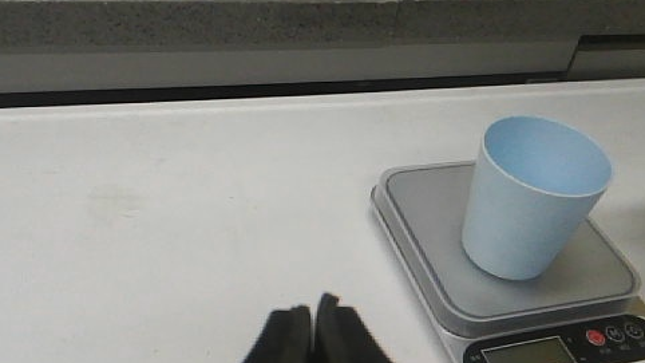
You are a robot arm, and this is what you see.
Query: Estimate how far from the lens the cup near (541, 174) is.
Result: The camera is 16.6 in from the cup near (541, 174).
Query: Estimate how far from the lens the scale near (568, 342) is.
Result: The camera is 15.8 in from the scale near (568, 342).
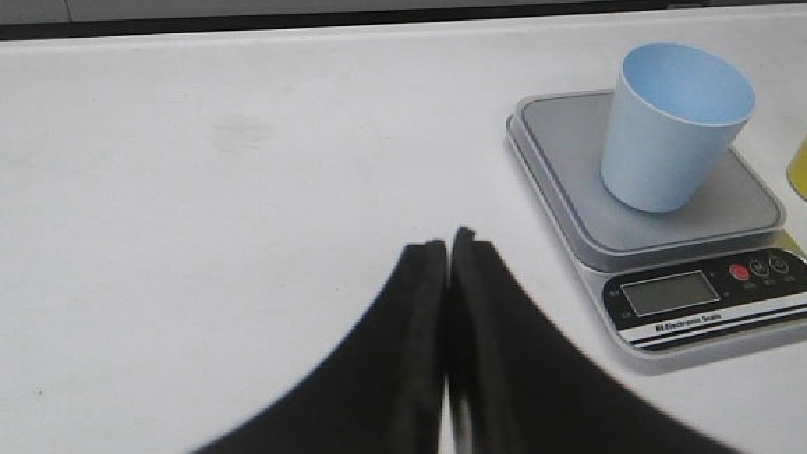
Query: Estimate how far from the lens the scale near (707, 277) is.
Result: The camera is 15.9 in from the scale near (707, 277).
Query: Estimate how far from the lens the cup near (683, 103) is.
Result: The camera is 16.6 in from the cup near (683, 103).
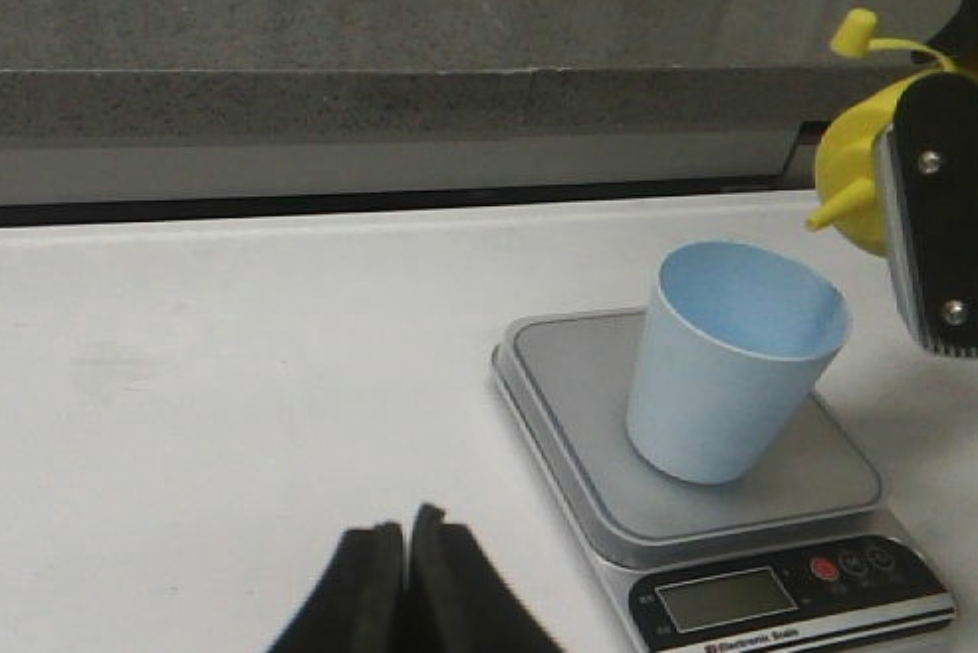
Query: Estimate how far from the lens the cup near (744, 324) is.
Result: The camera is 16.5 in from the cup near (744, 324).
Query: Estimate how far from the lens the scale near (762, 586) is.
Result: The camera is 15.7 in from the scale near (762, 586).
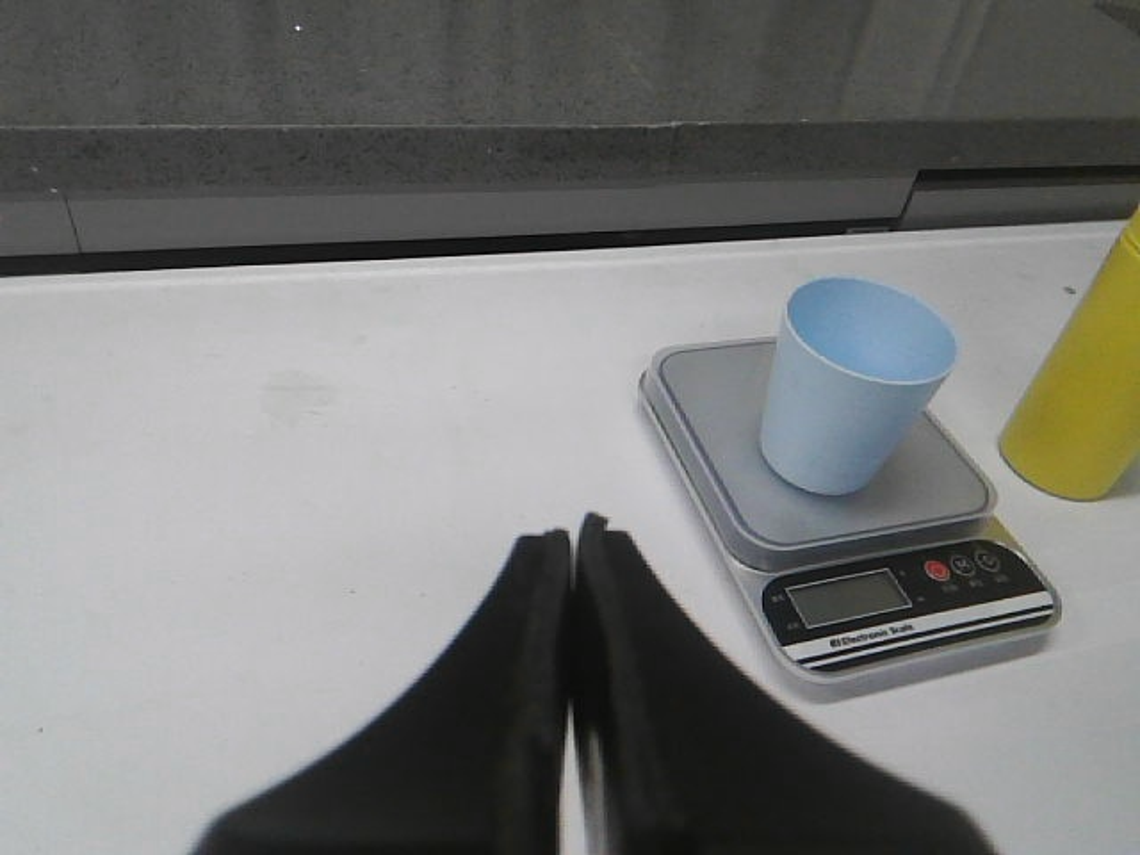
Query: Estimate how far from the lens the cup near (864, 355) is.
Result: The camera is 16.6 in from the cup near (864, 355).
Query: Estimate how far from the lens the scale near (896, 574) is.
Result: The camera is 15.9 in from the scale near (896, 574).
